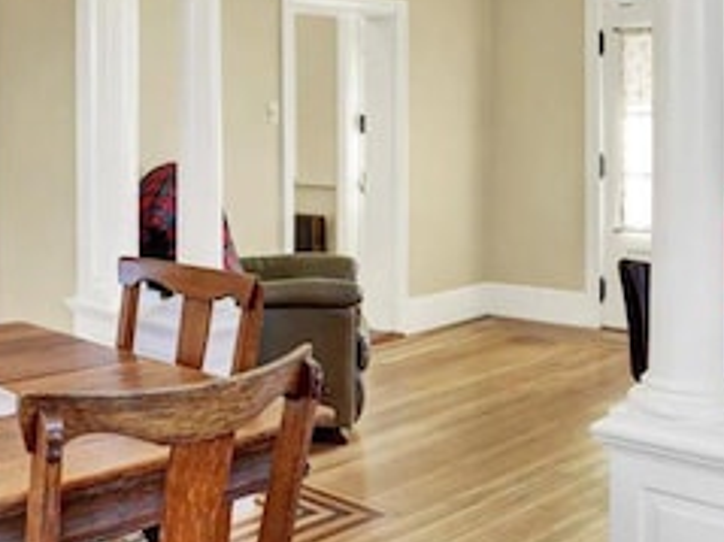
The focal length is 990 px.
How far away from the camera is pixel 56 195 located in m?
3.88

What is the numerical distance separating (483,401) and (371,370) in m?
0.74

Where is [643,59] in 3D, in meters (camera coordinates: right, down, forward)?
(1.72, -1.35, 6.52)

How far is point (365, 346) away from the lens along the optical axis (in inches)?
176

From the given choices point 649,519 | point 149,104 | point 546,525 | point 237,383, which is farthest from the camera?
point 149,104

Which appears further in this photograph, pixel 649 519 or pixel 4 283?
pixel 4 283

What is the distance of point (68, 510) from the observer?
1.46 meters

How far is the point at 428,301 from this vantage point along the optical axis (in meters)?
6.70

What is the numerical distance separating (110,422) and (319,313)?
2970 millimetres

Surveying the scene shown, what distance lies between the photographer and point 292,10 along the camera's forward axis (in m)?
5.56

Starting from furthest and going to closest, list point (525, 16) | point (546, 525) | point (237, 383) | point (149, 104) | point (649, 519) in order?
point (525, 16)
point (149, 104)
point (546, 525)
point (649, 519)
point (237, 383)

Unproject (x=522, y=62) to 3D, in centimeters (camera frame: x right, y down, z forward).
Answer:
(106, -144, 693)

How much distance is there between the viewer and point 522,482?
398cm

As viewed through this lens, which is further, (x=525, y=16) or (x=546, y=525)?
(x=525, y=16)

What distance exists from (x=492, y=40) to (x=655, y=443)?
5.16m

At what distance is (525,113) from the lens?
6.95m

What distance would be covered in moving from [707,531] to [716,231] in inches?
23.7

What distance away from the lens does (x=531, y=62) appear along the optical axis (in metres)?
6.89

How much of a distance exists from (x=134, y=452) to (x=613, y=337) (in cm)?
544

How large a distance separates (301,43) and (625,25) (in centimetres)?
226

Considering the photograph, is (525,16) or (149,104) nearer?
(149,104)

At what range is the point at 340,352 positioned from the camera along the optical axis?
165 inches

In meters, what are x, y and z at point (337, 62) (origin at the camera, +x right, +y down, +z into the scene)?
(-0.18, -1.47, 6.91)
